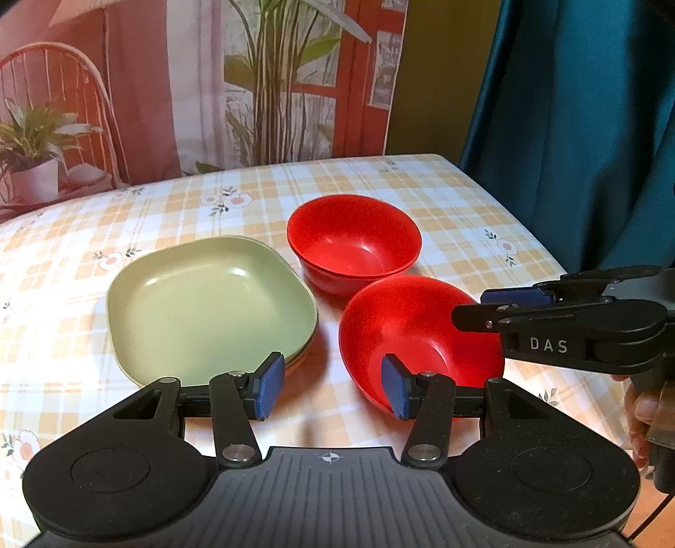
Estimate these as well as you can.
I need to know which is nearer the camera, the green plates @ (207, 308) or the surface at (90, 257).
The green plates @ (207, 308).
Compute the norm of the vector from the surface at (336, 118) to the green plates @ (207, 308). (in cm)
42.3 centimeters.
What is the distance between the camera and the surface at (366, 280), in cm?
22.5 centimeters.
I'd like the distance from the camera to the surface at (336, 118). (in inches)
19.7 inches.
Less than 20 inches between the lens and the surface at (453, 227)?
Yes.
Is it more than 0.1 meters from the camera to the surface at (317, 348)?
Yes.
